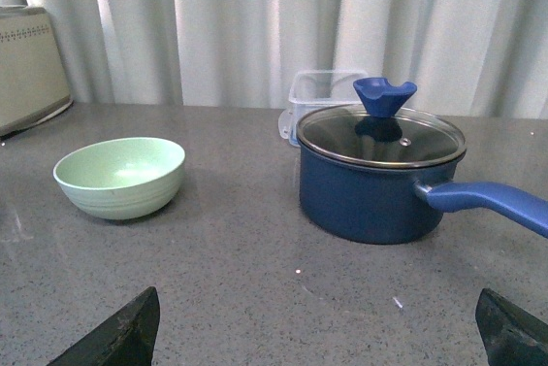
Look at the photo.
[INFO] grip width for the bowl (cm): 11.8
[INFO] the bowl range from camera (cm): 43.9
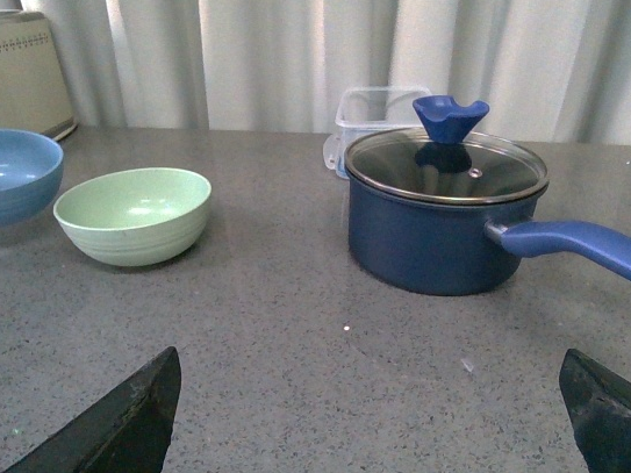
[INFO] the bowl at (130, 216) range from camera (cm): 46.0
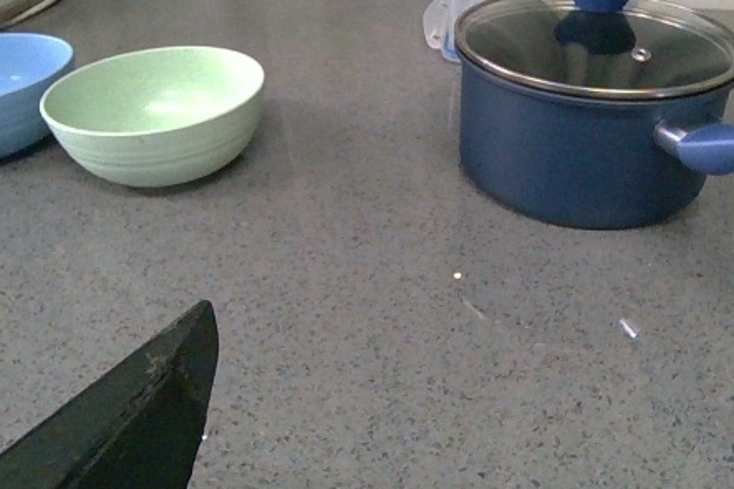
[INFO] the bowl at (153, 115) range from camera (cm): 46.3
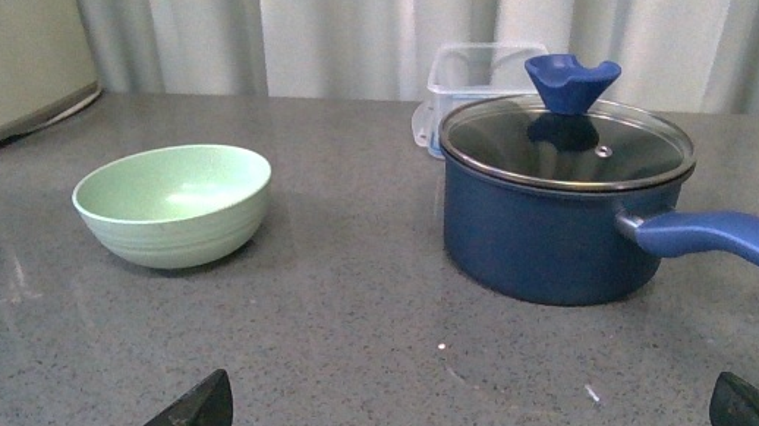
[INFO] the bowl range from camera (cm): 46.2
